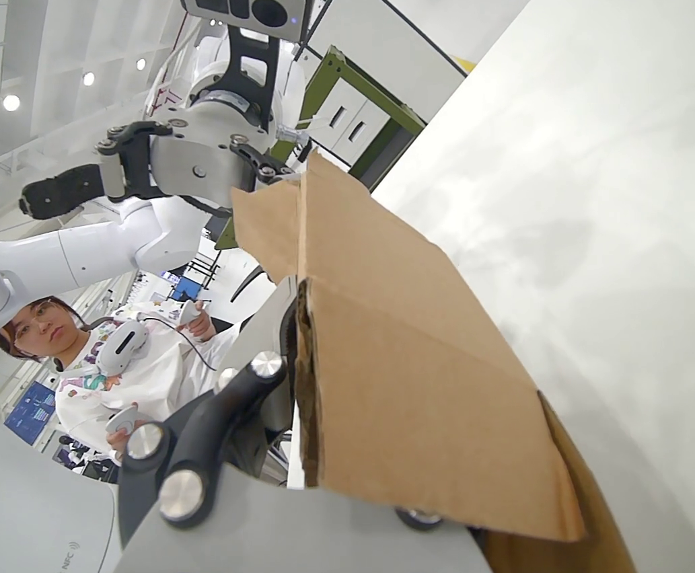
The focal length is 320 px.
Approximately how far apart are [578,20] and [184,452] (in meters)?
0.460

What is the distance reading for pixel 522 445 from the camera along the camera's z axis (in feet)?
0.286

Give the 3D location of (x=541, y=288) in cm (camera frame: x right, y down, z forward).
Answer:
(13.7, 0.1, 23.1)

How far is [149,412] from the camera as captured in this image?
0.764 meters

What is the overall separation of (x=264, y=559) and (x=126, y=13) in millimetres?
6600

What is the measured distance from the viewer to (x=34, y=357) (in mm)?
756

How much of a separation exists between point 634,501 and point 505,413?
0.122m

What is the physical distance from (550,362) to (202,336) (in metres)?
0.925

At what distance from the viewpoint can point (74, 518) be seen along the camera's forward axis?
348 millimetres

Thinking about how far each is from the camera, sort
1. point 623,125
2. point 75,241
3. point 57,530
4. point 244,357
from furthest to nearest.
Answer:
point 75,241
point 57,530
point 623,125
point 244,357

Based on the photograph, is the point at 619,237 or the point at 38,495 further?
the point at 38,495

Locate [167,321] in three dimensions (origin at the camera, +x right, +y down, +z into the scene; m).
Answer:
(-0.534, 0.101, 0.924)

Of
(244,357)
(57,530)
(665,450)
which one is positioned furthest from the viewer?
(57,530)

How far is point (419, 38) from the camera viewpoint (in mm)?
1088

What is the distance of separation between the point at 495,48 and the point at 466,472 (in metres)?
0.511

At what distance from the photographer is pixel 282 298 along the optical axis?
0.106m

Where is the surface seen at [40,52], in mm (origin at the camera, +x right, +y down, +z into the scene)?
(-3800, -2898, 3265)

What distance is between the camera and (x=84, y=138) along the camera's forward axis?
4589mm

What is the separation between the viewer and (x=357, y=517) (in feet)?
0.192

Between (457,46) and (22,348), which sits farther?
(457,46)

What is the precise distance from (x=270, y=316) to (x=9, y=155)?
588.4 centimetres

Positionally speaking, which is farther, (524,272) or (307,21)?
(524,272)

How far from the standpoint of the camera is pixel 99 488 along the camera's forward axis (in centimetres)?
40.6
